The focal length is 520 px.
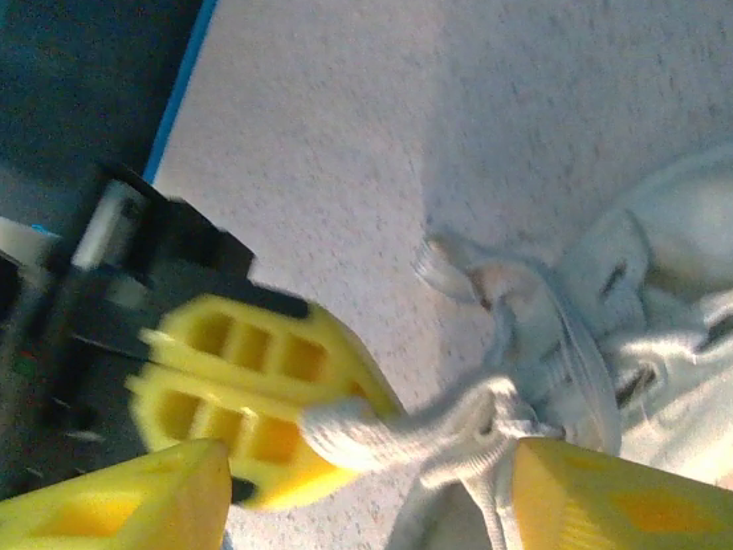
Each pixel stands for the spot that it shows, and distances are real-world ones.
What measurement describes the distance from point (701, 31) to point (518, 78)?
86 mm

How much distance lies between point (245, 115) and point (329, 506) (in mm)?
341

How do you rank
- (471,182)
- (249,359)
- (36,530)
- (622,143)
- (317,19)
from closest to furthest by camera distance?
(36,530) < (249,359) < (622,143) < (471,182) < (317,19)

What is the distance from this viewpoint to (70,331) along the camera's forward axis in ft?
0.413

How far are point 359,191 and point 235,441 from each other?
256mm

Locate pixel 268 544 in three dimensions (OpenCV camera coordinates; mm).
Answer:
(-71, 195, 375)

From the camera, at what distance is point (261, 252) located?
429mm

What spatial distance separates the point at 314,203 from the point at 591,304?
24.3 centimetres

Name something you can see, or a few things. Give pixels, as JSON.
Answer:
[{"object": "lace", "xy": [467, 427]}]

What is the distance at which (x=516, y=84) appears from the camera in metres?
0.283

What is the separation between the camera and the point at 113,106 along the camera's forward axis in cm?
59.6

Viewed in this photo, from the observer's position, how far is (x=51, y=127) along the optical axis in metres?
0.569

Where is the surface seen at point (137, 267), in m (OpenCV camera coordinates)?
(-0.069, -0.002, 0.154)

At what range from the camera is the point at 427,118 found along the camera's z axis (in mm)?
324

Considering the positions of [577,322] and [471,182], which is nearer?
[577,322]

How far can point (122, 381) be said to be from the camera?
12.4cm

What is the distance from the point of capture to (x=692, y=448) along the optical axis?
6.42 inches

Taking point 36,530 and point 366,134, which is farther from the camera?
point 366,134
